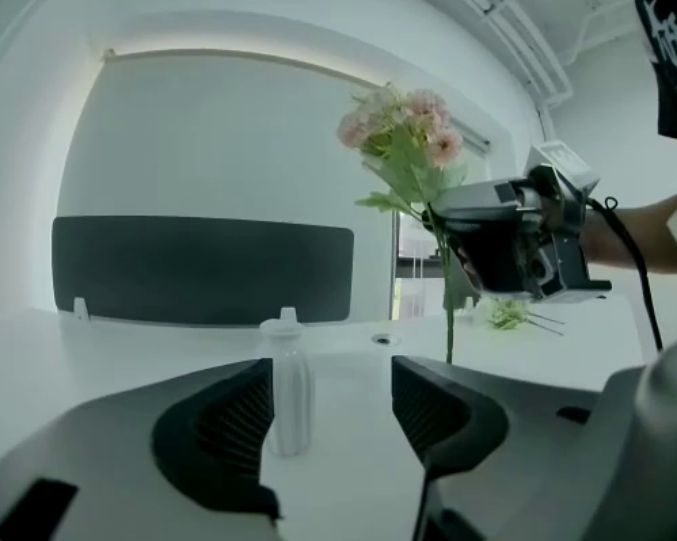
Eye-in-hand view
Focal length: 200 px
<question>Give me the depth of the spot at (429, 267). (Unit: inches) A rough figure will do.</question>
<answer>40 inches</answer>
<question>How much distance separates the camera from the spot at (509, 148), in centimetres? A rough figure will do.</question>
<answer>94 centimetres</answer>
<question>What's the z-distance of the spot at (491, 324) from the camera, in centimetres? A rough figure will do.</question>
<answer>50 centimetres</answer>
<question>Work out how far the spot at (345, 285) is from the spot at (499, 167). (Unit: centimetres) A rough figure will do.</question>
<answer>133 centimetres</answer>
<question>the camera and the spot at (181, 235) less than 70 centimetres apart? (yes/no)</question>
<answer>yes</answer>
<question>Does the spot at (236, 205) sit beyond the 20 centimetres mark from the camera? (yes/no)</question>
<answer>yes</answer>
